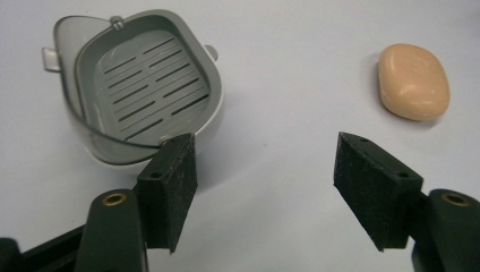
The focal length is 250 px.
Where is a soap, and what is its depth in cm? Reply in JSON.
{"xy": [414, 82], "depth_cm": 20.6}
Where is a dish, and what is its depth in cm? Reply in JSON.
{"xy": [140, 90], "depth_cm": 16.5}
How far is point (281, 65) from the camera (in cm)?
24.0
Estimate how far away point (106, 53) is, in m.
0.18
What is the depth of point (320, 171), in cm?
17.4
